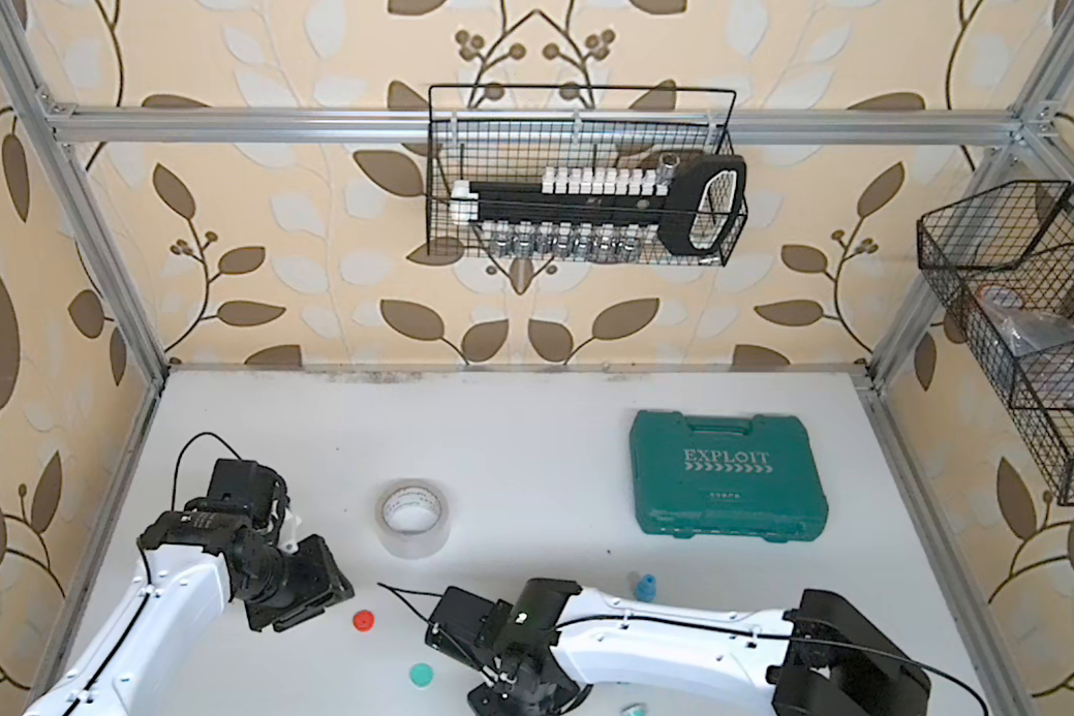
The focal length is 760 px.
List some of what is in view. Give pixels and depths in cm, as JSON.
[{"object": "green tool case", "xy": [691, 475], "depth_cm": 104.3}, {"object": "clear tape roll", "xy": [412, 517], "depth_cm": 104.3}, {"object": "plastic bag in basket", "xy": [1062, 363], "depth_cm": 71.3}]
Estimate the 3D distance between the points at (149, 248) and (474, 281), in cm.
47.0
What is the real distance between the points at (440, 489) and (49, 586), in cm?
52.7
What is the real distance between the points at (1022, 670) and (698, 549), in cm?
42.1
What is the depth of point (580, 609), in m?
0.61
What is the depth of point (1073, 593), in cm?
88.4
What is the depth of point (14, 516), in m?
0.91
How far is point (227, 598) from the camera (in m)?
0.61
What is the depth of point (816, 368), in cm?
125.2
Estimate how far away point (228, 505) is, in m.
0.68
